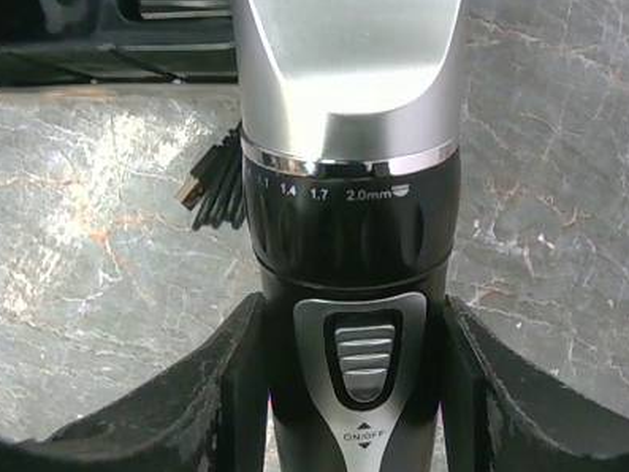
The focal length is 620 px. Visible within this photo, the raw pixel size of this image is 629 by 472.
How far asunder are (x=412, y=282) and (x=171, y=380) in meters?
0.042

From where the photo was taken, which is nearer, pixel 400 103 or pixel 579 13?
pixel 400 103

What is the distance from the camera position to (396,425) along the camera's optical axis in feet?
0.391

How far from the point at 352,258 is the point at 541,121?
20.3 centimetres

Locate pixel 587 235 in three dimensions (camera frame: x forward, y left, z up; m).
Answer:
(0.280, -0.127, 0.000)

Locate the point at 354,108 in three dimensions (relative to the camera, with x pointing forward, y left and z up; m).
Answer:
(0.091, -0.006, 0.019)

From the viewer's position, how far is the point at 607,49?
0.870 ft

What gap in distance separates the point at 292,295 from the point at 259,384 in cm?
1.9

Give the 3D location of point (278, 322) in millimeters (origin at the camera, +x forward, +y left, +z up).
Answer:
(113, 6, -16)

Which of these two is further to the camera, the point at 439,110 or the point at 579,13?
the point at 579,13

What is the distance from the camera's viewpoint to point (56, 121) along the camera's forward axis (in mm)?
277

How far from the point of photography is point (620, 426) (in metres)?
0.071

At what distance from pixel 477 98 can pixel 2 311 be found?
23.5 cm

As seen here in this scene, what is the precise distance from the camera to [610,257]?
281 millimetres

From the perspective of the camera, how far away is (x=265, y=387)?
0.304 ft

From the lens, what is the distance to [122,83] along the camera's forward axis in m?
0.271

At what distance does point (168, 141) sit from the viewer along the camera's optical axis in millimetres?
277

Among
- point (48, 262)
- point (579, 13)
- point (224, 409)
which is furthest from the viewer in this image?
point (48, 262)

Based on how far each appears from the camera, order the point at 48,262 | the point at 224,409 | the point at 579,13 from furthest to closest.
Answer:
the point at 48,262, the point at 579,13, the point at 224,409

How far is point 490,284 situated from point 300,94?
0.705 feet

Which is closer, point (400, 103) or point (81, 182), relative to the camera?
point (400, 103)

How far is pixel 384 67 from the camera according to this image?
90 mm
